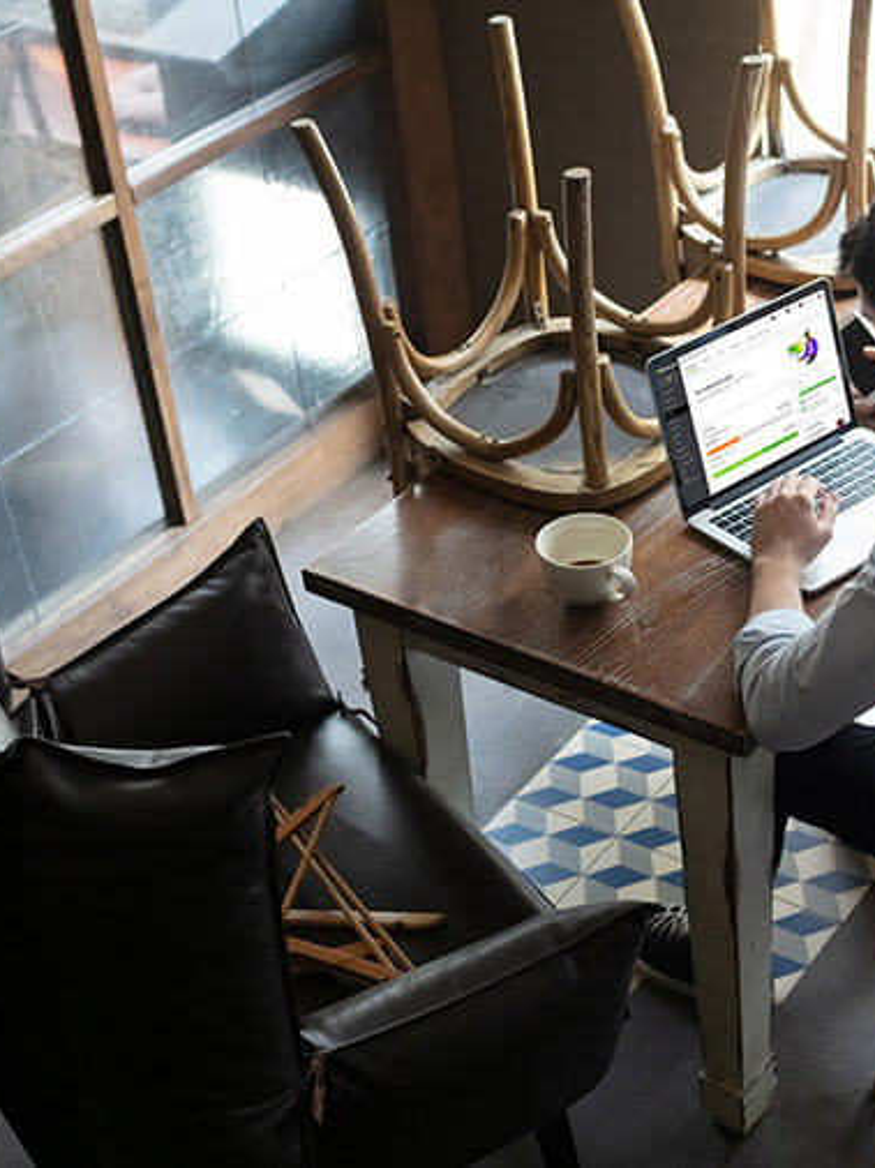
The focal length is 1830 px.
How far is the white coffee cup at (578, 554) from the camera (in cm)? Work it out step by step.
Edges: (533, 548), (633, 548)
Actual size ≈ 12.2 cm
Size in the image = 633 - 533 = 100 px
Distance = focal length × actual size / size in the image = 1830 × 12.2 / 100 = 223.3 cm
